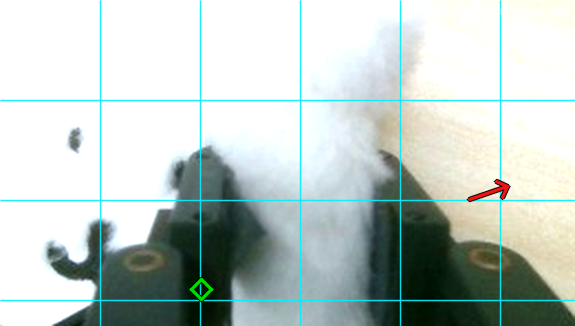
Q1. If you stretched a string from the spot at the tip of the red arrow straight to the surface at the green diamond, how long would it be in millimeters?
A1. approx. 73 mm

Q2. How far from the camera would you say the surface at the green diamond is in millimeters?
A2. approx. 72 mm

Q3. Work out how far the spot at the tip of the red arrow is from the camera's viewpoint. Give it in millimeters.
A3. approx. 109 mm

